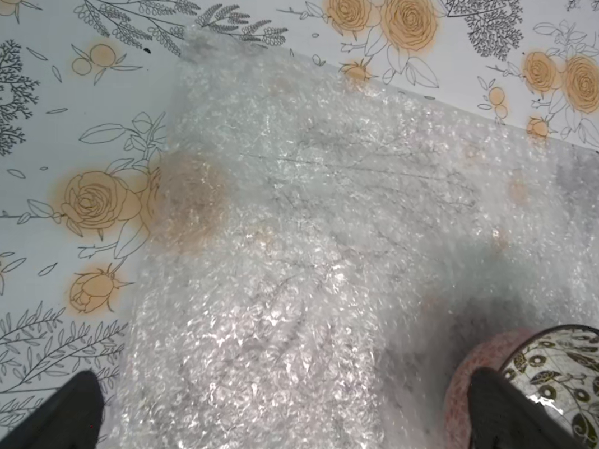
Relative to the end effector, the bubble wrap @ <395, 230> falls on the right.
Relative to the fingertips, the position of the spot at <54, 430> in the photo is lower.
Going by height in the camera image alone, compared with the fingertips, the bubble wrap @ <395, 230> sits higher.
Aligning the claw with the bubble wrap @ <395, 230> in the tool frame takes 68 mm right and 42 mm down.
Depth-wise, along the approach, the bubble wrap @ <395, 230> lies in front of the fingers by 122 mm.
